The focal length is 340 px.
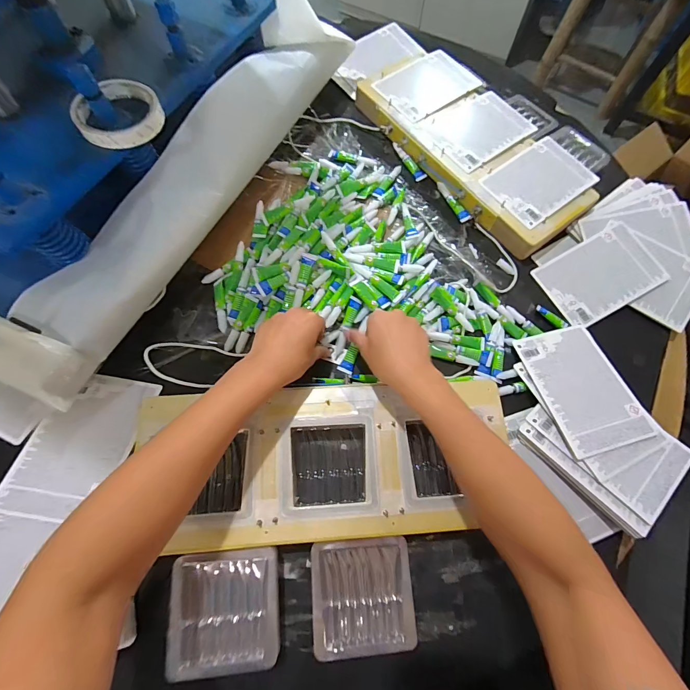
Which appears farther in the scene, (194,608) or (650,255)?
(650,255)

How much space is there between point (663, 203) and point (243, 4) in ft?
2.267

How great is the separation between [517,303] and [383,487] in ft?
1.104

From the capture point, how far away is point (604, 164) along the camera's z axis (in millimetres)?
587

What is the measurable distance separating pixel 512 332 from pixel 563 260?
16.1 centimetres

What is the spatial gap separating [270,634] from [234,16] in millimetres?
762

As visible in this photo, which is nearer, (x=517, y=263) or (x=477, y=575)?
(x=477, y=575)

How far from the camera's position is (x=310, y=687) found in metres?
0.332

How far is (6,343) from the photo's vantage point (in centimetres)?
36.9

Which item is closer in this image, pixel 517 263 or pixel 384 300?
pixel 384 300

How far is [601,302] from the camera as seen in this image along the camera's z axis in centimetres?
49.4

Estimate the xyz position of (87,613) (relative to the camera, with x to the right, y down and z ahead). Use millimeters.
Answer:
(-167, 176, 221)

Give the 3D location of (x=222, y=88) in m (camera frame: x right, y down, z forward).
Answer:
(-0.154, -0.328, 0.467)

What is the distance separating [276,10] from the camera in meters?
0.530

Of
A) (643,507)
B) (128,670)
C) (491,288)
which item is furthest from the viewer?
(491,288)

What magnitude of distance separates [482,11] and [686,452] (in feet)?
7.972

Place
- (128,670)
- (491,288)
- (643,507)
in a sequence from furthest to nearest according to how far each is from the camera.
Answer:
(491,288)
(643,507)
(128,670)

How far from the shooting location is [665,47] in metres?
1.505

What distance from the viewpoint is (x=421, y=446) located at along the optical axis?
395mm

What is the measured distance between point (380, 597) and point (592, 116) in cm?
250.8

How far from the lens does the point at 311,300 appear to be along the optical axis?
0.478 metres

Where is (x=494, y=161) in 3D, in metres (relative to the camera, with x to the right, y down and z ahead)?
(0.244, -0.293, 0.553)

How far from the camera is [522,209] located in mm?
520
